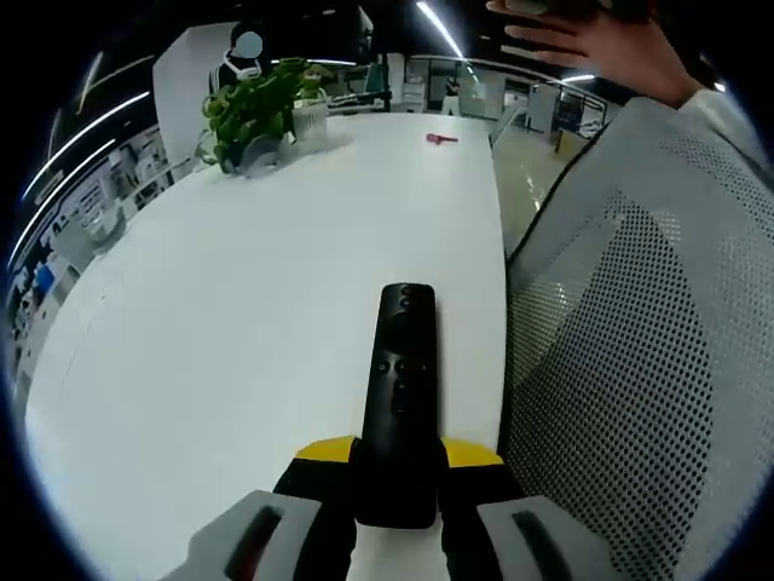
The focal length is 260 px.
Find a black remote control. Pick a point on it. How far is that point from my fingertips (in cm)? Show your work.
Where the fingertips would meet: at (395, 410), depth ≈ 12.4 cm
Black remote control: at (399, 456), depth ≈ 10.2 cm
Forward = object depth − fingertip depth = 10.2 − 12.4 = -2.2 cm
Right of the fingertips ≈ 0.2 cm
Down from the fingertips ≈ 1.4 cm
Straight-line distance = √(forward² + right² + down²) = √((-2.2)² + 0.2² + 1.4²) = 2.6 cm
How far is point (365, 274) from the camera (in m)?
0.212
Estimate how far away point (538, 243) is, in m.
0.197
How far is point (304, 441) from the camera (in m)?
0.125
